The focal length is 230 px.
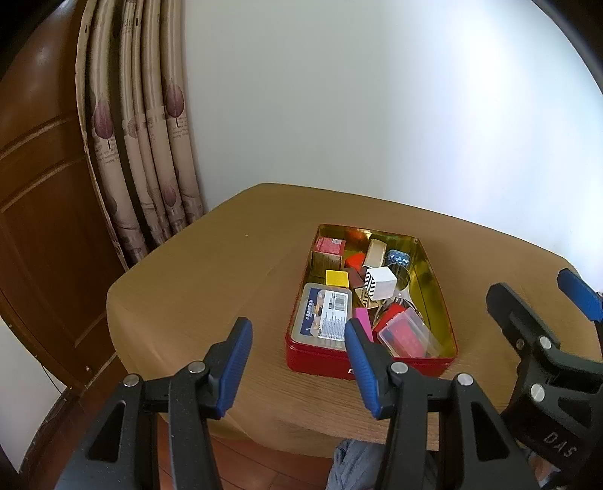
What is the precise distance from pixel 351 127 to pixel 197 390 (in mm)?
661

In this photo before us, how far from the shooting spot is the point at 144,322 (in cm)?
28.3

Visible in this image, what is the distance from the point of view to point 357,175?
624mm

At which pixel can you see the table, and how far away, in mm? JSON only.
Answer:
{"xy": [211, 279], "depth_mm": 359}

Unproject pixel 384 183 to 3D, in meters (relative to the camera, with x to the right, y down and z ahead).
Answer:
(0.248, -0.217, 0.606)

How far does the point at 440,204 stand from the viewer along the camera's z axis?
56.5 centimetres

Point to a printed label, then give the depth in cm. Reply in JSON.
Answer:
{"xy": [325, 313], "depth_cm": 25.3}

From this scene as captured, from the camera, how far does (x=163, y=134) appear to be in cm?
64.3

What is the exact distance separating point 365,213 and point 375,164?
0.162 metres

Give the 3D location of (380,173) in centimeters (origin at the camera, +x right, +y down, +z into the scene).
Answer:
(23.5, -24.4, 59.3)

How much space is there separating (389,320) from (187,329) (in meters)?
0.256

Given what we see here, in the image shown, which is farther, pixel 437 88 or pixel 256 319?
pixel 437 88

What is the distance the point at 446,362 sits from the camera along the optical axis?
0.178 meters

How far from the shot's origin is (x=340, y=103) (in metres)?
0.520

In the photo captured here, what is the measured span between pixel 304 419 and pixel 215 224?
45.2 cm

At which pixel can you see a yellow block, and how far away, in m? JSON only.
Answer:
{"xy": [337, 279], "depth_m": 0.303}

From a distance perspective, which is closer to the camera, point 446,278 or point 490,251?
point 446,278

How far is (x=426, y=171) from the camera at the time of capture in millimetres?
534

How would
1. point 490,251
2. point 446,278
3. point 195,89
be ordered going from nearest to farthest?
point 446,278 < point 490,251 < point 195,89

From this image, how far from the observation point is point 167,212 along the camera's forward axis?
783 millimetres
